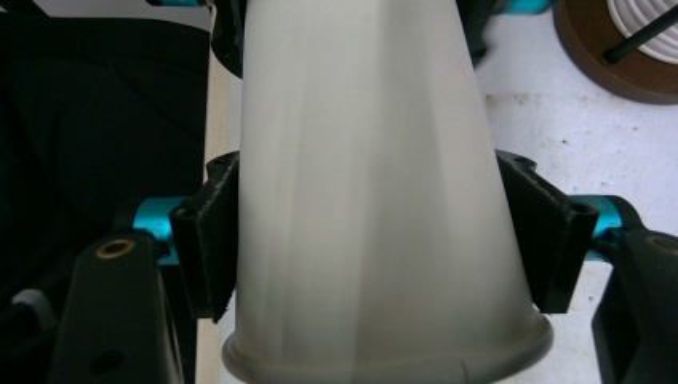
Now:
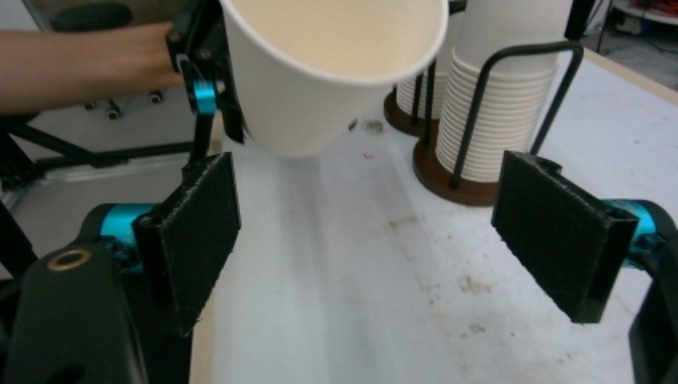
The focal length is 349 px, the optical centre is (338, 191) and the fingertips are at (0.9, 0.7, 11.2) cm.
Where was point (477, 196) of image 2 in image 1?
[639, 84]
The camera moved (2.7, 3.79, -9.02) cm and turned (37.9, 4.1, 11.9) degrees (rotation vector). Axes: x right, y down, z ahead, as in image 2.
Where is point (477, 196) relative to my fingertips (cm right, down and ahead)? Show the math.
In image 1: (639, 84)
Lens distortion: small
Corrected for the turn = (639, 84) rotated by (-37.9, -4.1, -11.9) degrees = (588, 267)
Shift in x = 588 − 477 = 111 px
Pixels from centre = 588 − 338 = 250 px
Depth = (focal length × move right − pixels from centre × move ahead) ÷ shift = (349 × 2.7 − 250 × (-9.02)) ÷ 111 = (942.3 − (-2255)) ÷ 111 = 3197.3 ÷ 111 = 28.8 cm
Right of the camera = (x − centre x) × depth ÷ focal length = (477 − 338) × 28.8 ÷ 349 = 11.5 cm
Down from the camera = (y − centre y) × depth ÷ focal length = (196 − 191) × 28.8 ÷ 349 = 0.4 cm
Offset = (right, down, depth) − fingertips = (11.5, 0.4, 28.8) − (0.9, 0.7, 11.2) = (10.6, -0.3, 17.6) cm
Would the fingertips close on that exact spot? no
